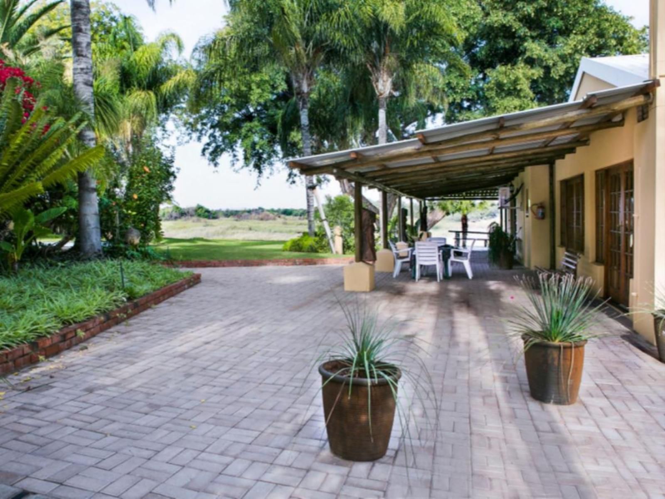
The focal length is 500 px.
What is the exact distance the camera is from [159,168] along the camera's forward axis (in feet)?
42.3

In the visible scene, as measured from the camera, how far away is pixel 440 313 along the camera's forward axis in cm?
780

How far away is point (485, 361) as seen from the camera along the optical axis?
211 inches

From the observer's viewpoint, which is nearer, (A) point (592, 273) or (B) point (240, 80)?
(A) point (592, 273)

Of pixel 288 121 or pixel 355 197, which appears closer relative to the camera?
pixel 355 197

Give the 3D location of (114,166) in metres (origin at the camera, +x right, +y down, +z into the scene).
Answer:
(-4.51, -1.72, 10.24)

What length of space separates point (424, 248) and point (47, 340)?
25.4ft

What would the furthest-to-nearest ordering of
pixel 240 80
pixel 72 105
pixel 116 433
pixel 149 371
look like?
pixel 240 80 > pixel 72 105 > pixel 149 371 > pixel 116 433

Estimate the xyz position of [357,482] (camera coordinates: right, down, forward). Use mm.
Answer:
(148, 1395, 2979)

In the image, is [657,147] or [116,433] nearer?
[116,433]

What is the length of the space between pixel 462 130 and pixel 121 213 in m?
8.96

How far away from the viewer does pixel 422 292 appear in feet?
32.0

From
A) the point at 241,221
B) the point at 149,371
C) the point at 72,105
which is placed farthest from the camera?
the point at 241,221

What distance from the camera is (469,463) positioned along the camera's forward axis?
3.20 meters

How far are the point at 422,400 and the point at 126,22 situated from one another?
24.5m

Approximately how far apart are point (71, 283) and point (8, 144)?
2.32 m

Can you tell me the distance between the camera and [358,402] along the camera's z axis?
122 inches

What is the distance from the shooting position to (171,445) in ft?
11.6

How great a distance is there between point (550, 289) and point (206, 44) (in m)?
17.2

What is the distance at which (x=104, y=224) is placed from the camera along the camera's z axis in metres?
12.0

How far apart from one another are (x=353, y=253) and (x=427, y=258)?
6926 millimetres

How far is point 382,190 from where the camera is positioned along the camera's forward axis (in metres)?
12.8

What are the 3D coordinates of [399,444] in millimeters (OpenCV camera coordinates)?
(467, 1362, 3473)
